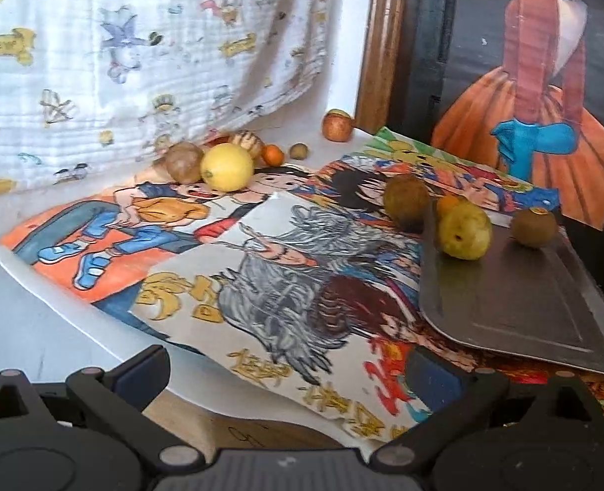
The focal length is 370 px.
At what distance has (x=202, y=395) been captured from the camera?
15.8cm

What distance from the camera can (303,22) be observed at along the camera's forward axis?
1.735 feet

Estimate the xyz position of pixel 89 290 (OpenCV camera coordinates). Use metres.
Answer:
(-0.136, 0.028, 0.207)

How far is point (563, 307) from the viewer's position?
271mm

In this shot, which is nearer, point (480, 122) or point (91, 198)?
point (91, 198)

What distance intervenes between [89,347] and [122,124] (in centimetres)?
21.8

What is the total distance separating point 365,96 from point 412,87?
23.8 cm

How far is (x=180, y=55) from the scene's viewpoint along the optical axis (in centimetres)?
33.2

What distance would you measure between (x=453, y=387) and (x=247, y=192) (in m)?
0.340

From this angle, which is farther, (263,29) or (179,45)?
(263,29)

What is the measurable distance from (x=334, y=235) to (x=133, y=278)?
7.00 inches

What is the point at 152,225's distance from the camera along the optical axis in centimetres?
29.5

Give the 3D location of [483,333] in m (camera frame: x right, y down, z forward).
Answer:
(0.126, 0.060, 0.229)

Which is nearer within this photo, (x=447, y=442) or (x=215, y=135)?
(x=447, y=442)

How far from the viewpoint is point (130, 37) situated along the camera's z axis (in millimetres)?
268

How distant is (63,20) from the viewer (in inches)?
7.98

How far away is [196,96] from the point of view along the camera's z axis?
386 mm

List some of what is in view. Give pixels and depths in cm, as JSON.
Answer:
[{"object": "yellow lemon", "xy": [227, 166], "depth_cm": 37.1}]
